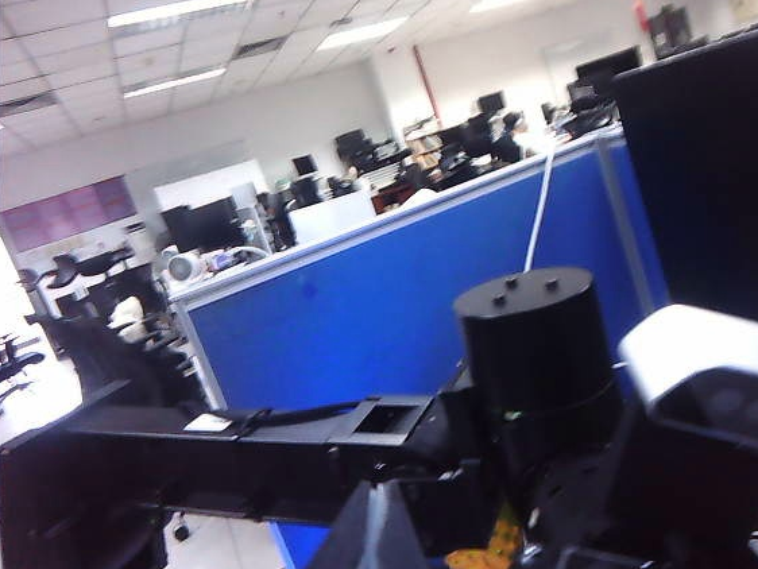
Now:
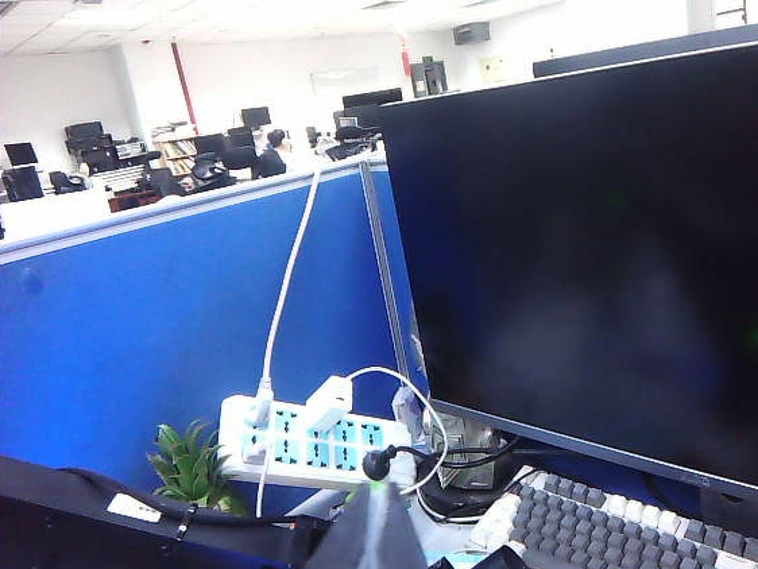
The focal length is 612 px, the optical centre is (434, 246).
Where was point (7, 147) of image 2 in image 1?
[294, 161]
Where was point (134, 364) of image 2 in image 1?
[397, 354]
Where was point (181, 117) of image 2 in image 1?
[426, 114]
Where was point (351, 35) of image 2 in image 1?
[580, 1]
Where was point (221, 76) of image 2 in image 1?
[458, 68]
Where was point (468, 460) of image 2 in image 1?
hidden
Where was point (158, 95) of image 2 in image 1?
[405, 97]
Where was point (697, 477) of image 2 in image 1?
out of view
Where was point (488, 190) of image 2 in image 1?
[753, 155]
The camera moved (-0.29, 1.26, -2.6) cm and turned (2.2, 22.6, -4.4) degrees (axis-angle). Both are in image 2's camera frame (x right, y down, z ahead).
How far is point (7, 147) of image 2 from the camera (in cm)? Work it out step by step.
Same point in image 1: (294, 161)
Lens distortion: small
Corrected for the turn = (294, 161) rotated by (-2.2, -22.6, 4.4) degrees = (8, 148)
Disparity in x = 8 - 7 = 1 px, too small to triangulate
Depth by eye ≈ 561.3 cm
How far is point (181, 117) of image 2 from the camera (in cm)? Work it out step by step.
Same point in image 1: (426, 114)
Lens distortion: small
Corrected for the turn = (426, 114) rotated by (-2.2, -22.6, 4.4) degrees = (182, 118)
Disparity in x = 182 - 181 = 1 px, too small to triangulate
Depth by eye ≈ 619.7 cm
